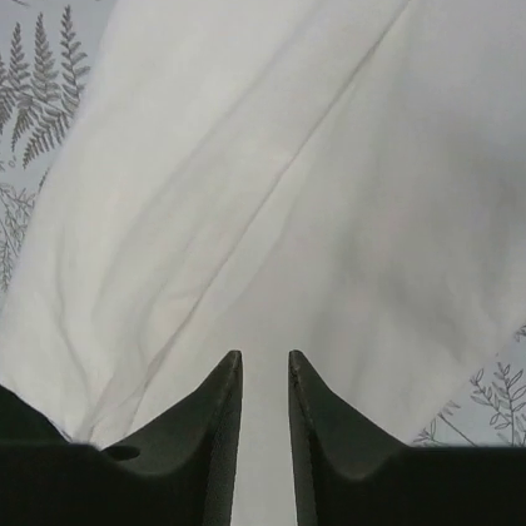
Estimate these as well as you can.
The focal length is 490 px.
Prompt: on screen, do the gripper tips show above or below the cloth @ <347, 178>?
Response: Below

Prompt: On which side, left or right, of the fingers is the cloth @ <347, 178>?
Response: Right

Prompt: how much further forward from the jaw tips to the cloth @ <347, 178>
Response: 97 mm

